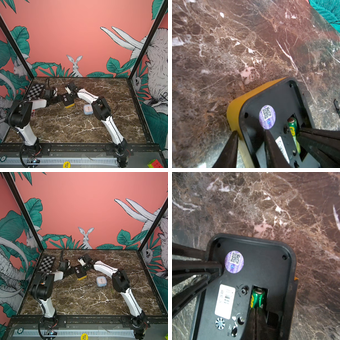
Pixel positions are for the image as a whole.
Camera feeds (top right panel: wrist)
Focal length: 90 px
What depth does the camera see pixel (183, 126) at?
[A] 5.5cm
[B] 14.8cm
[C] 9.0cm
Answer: C
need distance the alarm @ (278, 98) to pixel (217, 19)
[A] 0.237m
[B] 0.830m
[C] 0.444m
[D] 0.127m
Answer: D
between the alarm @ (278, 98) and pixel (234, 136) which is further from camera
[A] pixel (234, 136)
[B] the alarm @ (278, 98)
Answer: B
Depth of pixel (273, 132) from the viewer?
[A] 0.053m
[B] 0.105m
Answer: B
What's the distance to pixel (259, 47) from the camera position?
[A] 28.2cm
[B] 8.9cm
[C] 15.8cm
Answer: C
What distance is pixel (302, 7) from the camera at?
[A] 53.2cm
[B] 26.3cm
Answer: B
